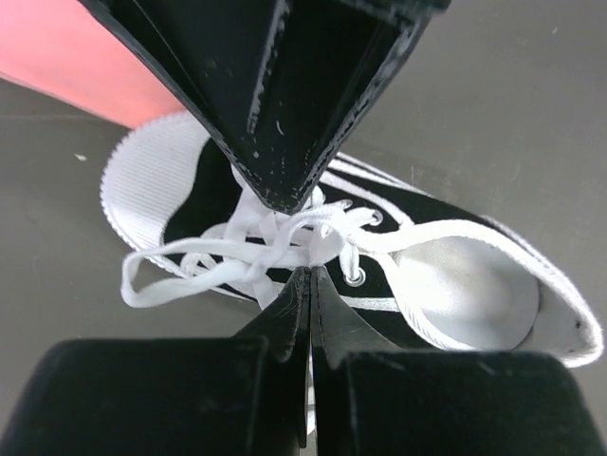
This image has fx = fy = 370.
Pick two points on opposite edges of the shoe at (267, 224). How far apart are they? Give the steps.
True size: about 21.2 cm
Opposite edges: (102, 202), (552, 264)
Apparent size = sqrt((552 - 102)^2 + (264 - 202)^2) = 454 px
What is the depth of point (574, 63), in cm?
23.6
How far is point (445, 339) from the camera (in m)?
0.148
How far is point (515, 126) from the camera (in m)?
0.233
